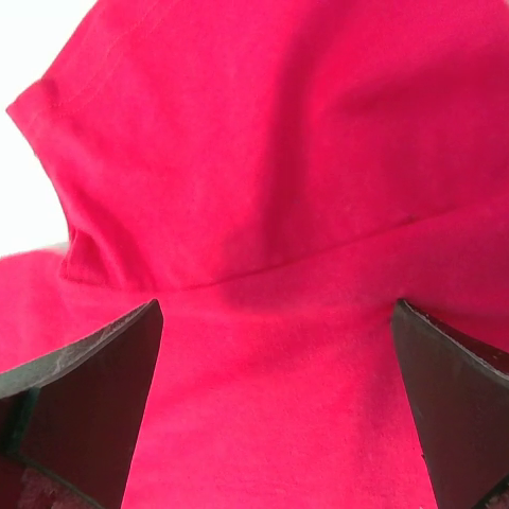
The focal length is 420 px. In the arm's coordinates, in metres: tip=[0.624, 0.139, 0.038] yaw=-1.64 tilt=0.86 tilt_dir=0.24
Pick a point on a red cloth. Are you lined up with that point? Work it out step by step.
Red cloth: pixel (275, 169)
Going straight down, the gripper lands at: (287, 307)
Offset right in the image ≈ -0.004 m
Offset up in the image ≈ 0.053 m
Image right, in the arm's axes = (cos(yaw), sin(yaw)) = (cos(-1.64), sin(-1.64)) = (-0.069, -0.998)
Image up, in the arm's axes = (-sin(yaw), cos(yaw)) = (0.998, -0.069)
Move = offset right * image right + offset up * image up = -0.004 * (-0.069, -0.998) + 0.053 * (0.998, -0.069) = (0.053, 0.000) m
Target = tip + move = (0.624, 0.139) + (0.053, 0.000) = (0.677, 0.139) m
Distance to move = sqrt(0.053^2 + 0.000^2) = 0.053 m
Lined up (within 0.02 m)? 0.053 >= 0.02, so no
